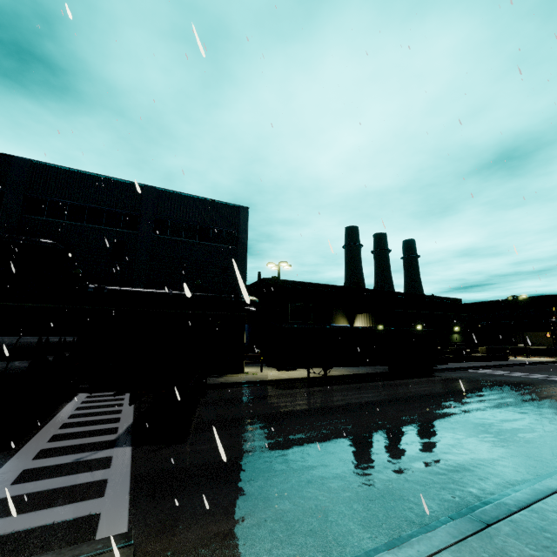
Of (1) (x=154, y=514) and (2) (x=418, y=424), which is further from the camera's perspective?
(2) (x=418, y=424)

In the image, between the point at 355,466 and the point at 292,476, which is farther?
the point at 355,466

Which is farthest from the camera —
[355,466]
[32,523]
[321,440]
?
[321,440]

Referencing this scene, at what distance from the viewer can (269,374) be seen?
22.6m

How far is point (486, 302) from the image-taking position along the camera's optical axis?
59.9 m

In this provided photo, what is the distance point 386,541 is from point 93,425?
1042 cm

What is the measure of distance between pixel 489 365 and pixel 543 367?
6601mm

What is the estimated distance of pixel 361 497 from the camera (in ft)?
18.5

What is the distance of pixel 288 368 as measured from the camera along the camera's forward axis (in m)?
17.8

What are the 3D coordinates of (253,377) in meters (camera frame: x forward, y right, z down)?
(21.05, -1.87, 7.47)

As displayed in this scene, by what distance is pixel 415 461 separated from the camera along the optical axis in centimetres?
730

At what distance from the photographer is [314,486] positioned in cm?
604

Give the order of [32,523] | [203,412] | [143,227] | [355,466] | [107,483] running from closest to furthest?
[32,523]
[107,483]
[355,466]
[203,412]
[143,227]

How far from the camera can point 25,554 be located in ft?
13.5

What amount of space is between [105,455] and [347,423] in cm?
795

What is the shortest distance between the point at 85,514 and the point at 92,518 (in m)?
0.22

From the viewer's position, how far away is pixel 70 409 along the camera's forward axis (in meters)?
12.5

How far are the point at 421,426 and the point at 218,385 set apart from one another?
12.0 meters

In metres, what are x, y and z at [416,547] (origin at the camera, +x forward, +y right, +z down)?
(3.90, 1.93, 3.77)

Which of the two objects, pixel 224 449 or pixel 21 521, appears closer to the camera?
pixel 21 521

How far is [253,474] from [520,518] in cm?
504

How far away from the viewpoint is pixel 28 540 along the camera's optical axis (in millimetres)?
4402

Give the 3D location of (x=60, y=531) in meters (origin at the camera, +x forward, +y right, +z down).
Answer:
(4.62, -3.62, 4.20)
